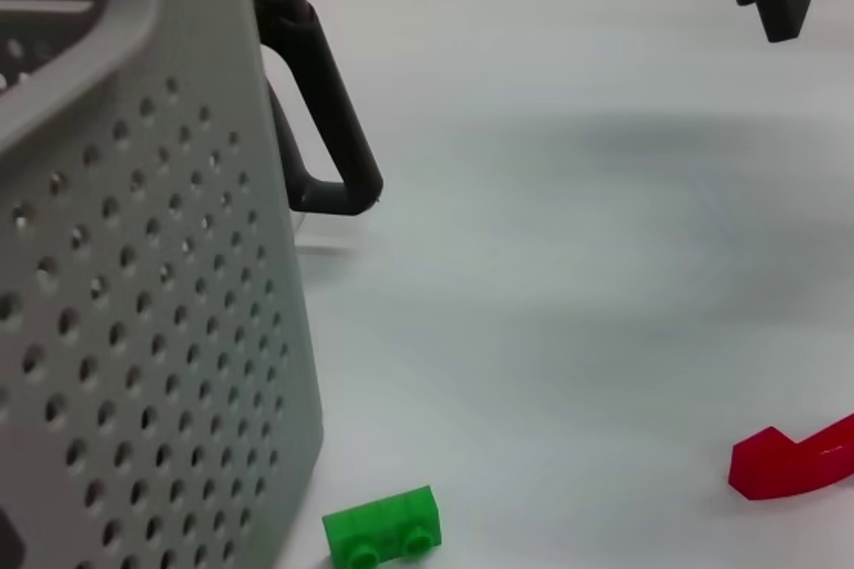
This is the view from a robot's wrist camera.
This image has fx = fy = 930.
(1) I'm about to grab the green block @ <373, 534>. How wide is it? Reply in plain English.
Solution: Around 1.7 cm, I'd say.
(2) The green block @ <373, 534>, length end to end? Reply in plain English.
Solution: I'd put the green block @ <373, 534> at 3.1 cm.
